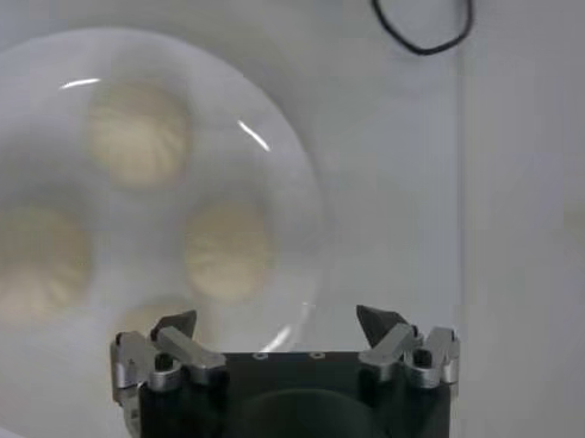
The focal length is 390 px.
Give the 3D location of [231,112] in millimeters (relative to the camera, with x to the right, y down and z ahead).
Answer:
(-54, -93, 340)

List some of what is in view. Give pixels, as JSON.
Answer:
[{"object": "black cable", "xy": [423, 50]}]

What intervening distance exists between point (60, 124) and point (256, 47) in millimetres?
191

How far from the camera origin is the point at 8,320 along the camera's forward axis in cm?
26.6

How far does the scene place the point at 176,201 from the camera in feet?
1.065

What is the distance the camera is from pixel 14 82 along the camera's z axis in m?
0.261

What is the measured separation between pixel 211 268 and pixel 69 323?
11.8 cm

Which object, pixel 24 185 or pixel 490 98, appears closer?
pixel 24 185

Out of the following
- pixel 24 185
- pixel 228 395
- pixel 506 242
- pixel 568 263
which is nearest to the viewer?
pixel 228 395

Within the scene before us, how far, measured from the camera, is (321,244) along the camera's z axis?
0.386 metres

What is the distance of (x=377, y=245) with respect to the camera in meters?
0.428

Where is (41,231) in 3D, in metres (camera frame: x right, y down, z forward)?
(-0.185, 0.009, 0.273)

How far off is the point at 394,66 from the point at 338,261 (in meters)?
0.228

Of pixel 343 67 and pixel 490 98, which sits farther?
pixel 490 98

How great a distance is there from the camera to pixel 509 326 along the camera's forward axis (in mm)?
431

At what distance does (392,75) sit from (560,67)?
15.9 centimetres

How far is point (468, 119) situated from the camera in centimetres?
48.7

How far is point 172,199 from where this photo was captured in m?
0.323
